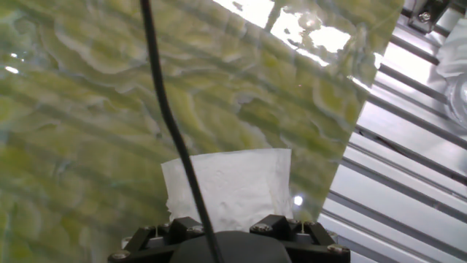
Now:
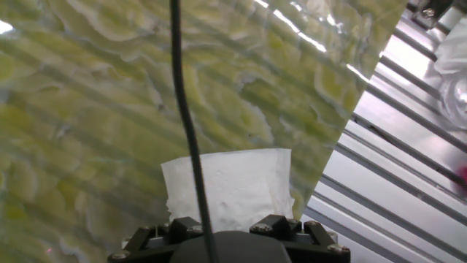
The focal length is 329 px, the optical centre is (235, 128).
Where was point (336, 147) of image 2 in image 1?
[342, 161]
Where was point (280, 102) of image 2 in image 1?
[279, 120]
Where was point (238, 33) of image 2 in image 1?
[231, 55]
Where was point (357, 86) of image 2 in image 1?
[358, 97]
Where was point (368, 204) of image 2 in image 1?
[380, 219]
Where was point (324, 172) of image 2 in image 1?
[331, 188]
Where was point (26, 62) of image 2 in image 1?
[24, 102]
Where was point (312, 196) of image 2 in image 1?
[321, 214]
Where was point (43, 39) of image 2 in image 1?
[39, 79]
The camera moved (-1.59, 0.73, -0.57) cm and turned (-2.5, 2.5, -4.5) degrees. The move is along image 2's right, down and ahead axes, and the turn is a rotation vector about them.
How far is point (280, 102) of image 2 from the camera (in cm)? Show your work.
In image 1: (279, 120)
Lens distortion: small
With the camera's turn undone = (279, 120) rotated by (2.5, -2.5, 4.5) degrees = (266, 109)
Disparity in x = 266 - 280 = -14 px
Pixels from centre = 266 - 235 = 31 px
Depth = (focal length * move right - pixels from centre * move ahead) / disparity = (329 * (-1.59) - 31 * (-0.57)) / (-14) = (-523.11 - (-17.67)) / (-14) = -505.44 / (-14) = 36.1 cm
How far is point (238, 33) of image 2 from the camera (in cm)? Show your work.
In image 1: (231, 55)
Lens distortion: small
With the camera's turn undone = (231, 55) rotated by (2.5, -2.5, 4.5) degrees = (223, 39)
Disparity in x = 223 - 238 = -15 px
Pixels from centre = 223 - 235 = -12 px
Depth = (focal length * move right - pixels from centre * move ahead) / disparity = (329 * (-1.59) - (-12) * (-0.57)) / (-15) = (-523.11 - 6.84) / (-15) = -529.95 / (-15) = 35.3 cm
